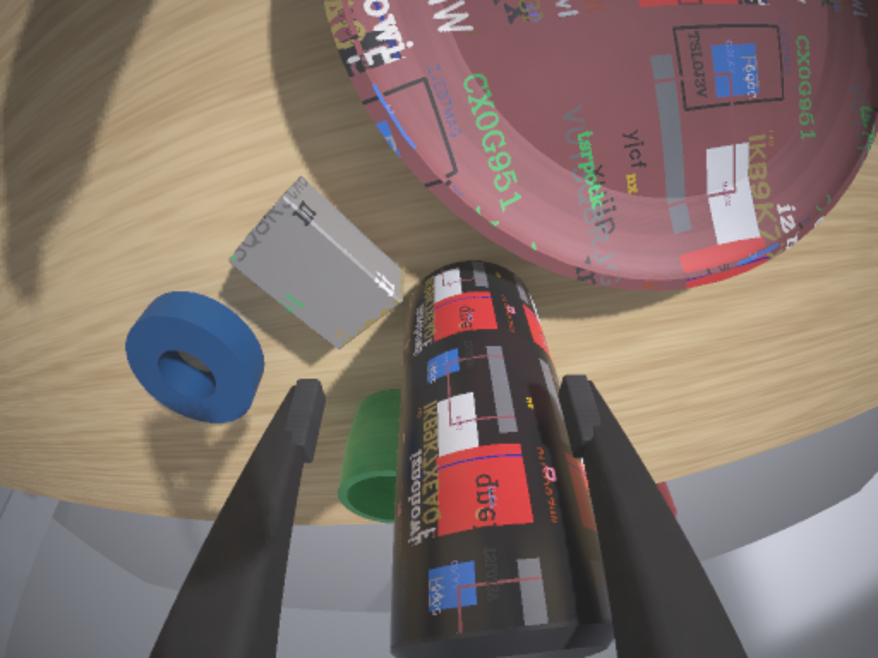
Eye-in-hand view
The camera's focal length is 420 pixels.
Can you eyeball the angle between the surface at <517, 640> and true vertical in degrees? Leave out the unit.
43
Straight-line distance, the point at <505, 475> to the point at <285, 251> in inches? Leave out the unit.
3.9
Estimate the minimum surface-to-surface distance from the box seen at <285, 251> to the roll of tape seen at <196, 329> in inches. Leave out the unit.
1.5
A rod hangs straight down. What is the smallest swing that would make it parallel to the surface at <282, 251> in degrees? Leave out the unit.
90
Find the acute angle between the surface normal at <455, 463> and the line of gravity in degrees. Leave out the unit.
90
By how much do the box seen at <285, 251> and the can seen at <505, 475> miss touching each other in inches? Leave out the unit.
0.2
